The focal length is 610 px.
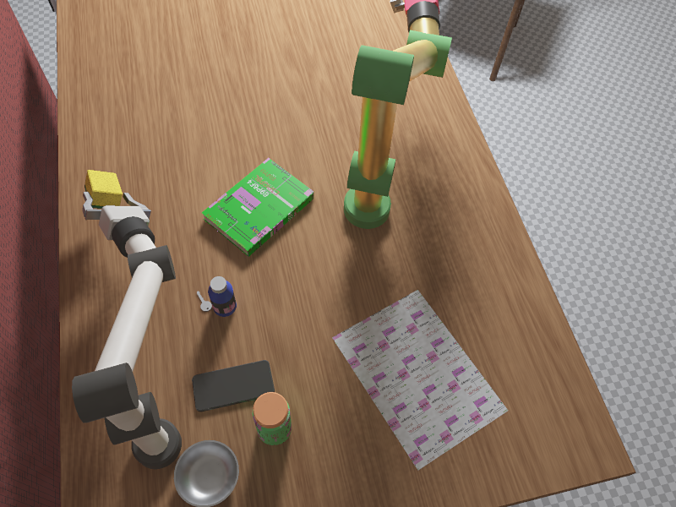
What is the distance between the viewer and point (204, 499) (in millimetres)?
1053

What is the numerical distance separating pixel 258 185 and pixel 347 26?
0.601 meters

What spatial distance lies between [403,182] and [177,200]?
1.690ft

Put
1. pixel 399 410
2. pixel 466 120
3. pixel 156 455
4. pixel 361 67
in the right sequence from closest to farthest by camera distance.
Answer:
pixel 361 67 → pixel 156 455 → pixel 399 410 → pixel 466 120

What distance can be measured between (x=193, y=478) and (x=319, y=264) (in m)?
0.486

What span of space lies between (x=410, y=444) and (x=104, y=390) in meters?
0.573

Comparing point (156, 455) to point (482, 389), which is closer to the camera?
point (156, 455)

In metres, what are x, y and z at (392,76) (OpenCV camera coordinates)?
(0.085, -0.275, 0.953)

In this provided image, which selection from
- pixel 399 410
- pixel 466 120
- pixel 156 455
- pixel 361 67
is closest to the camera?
pixel 361 67

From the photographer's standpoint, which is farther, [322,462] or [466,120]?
[466,120]

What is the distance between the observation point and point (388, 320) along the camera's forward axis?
1.246 m

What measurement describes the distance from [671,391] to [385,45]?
143.1cm

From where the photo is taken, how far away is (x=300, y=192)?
1.367m

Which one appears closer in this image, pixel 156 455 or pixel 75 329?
pixel 156 455

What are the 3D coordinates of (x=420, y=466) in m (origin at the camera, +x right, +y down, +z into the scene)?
(0.148, 0.383, 1.105)

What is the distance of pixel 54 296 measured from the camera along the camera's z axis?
1.639 metres

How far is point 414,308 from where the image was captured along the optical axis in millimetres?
1262

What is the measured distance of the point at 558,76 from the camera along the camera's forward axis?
270.2 cm

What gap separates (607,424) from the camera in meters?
1.155

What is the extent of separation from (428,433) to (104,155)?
95.4 centimetres

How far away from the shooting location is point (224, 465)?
1.089m

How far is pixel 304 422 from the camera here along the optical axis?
3.732ft

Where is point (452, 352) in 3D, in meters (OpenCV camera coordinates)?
(0.227, 0.197, 1.216)
